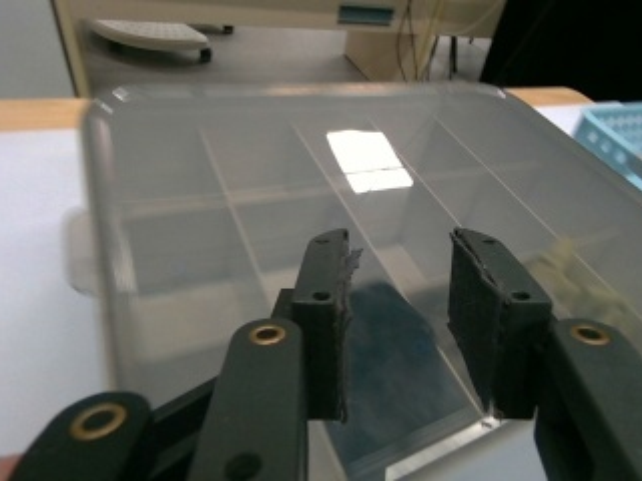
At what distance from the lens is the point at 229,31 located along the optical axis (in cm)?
206.7

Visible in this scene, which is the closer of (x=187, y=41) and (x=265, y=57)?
(x=187, y=41)

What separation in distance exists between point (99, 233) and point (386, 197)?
14.4cm

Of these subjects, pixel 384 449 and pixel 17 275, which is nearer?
pixel 384 449

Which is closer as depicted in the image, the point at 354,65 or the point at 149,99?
the point at 149,99

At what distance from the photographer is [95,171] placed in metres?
0.21

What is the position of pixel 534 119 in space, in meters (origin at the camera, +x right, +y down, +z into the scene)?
(0.165, -0.094, 0.323)

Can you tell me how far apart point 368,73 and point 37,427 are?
1.98 metres

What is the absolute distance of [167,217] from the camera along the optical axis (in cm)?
21.8

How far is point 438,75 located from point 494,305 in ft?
7.22

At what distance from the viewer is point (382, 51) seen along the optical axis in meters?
1.82

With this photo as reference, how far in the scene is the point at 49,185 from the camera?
30.7 centimetres

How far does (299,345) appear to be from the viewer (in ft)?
0.23

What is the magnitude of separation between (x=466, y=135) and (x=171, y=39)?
5.456ft

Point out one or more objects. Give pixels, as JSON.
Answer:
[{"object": "box lid", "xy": [382, 201]}]

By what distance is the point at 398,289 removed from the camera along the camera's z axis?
7.85 inches

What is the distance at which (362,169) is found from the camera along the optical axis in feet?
0.86

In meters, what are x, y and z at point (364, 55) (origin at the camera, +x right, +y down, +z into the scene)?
(0.197, -0.838, 1.953)
